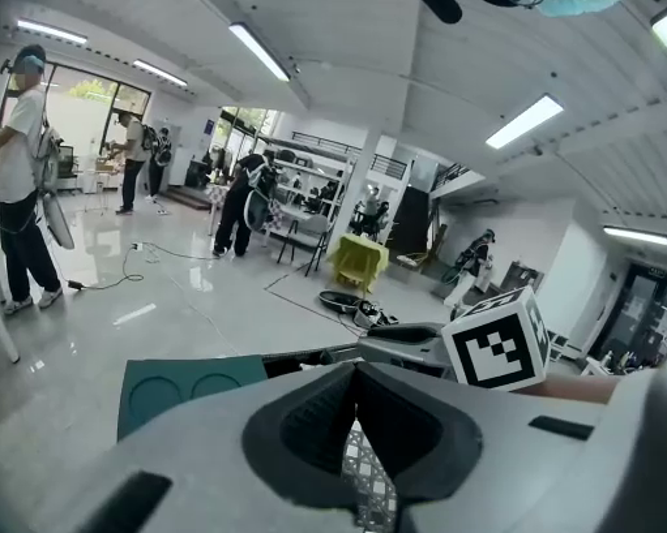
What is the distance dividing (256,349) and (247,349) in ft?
0.197

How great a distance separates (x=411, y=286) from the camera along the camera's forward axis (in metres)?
3.683

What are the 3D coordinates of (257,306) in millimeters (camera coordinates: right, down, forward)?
(-667, 353, 1675)

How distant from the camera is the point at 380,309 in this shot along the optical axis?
2038mm

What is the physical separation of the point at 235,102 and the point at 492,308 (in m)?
5.859

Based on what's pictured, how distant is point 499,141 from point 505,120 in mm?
424

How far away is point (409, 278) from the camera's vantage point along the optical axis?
12.063ft

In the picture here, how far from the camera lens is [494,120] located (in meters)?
1.664

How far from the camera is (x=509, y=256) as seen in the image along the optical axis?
10.572 feet

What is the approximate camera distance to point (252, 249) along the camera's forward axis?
284.4cm

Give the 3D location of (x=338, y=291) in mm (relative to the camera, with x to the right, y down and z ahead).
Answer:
(64, 314, 2474)

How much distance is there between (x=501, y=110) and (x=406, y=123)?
5.809ft

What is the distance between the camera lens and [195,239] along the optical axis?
2.517m

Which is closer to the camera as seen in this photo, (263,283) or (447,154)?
(263,283)

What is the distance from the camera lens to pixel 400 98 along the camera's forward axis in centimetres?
209.7

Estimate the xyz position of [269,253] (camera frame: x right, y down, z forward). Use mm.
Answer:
(-967, -196, 2929)

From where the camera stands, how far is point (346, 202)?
3.657 meters

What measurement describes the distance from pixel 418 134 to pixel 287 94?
2.633 metres

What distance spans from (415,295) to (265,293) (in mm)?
2523

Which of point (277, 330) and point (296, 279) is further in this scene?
point (296, 279)

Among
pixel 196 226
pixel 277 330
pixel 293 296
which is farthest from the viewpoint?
pixel 196 226

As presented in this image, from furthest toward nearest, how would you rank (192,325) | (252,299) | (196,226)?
(196,226)
(252,299)
(192,325)
